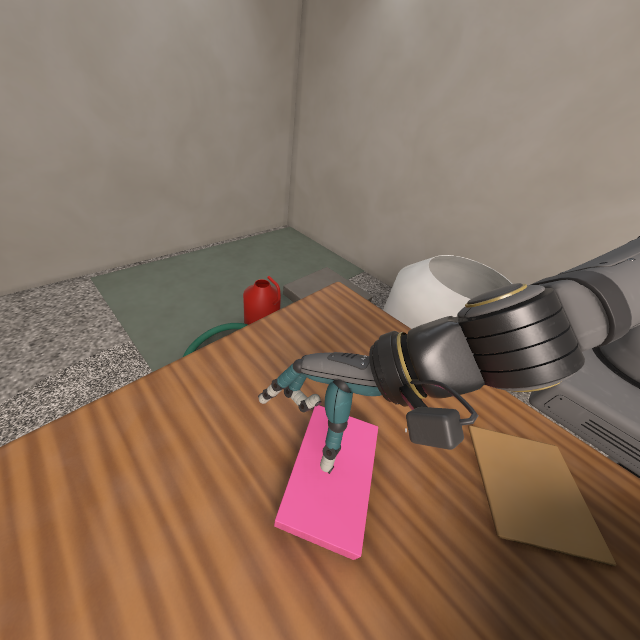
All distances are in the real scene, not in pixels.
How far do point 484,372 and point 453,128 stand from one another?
171.5 centimetres

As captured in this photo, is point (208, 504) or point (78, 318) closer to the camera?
point (208, 504)

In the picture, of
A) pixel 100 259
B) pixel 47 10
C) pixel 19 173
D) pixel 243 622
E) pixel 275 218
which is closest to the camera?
pixel 243 622

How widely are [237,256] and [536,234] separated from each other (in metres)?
1.905

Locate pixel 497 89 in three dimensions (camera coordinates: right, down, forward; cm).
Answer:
(83.0, -107.8, 122.3)

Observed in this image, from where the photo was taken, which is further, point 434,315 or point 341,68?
point 341,68

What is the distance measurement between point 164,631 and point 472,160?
187.1 centimetres

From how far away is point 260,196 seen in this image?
2.237m

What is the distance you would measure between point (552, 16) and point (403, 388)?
173.4 centimetres

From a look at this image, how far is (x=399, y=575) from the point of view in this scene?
25.4 centimetres

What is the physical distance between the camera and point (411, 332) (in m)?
0.215

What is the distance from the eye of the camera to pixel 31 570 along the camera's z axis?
221 mm

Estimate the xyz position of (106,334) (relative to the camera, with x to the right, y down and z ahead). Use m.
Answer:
(-1.098, 0.075, 1.345)

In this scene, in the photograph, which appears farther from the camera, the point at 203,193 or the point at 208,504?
the point at 203,193

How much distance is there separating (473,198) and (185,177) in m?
1.799

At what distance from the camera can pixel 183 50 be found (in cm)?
139.9

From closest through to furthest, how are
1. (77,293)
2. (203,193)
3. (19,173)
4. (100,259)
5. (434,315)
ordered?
(434,315) → (19,173) → (77,293) → (100,259) → (203,193)

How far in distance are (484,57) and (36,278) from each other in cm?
258.3

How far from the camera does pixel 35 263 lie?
1.449m

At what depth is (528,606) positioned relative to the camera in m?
0.251

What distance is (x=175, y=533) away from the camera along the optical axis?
0.825 ft

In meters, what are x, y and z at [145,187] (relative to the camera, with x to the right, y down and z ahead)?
(-1.079, -0.819, 1.617)

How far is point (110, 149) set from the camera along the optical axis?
4.626ft
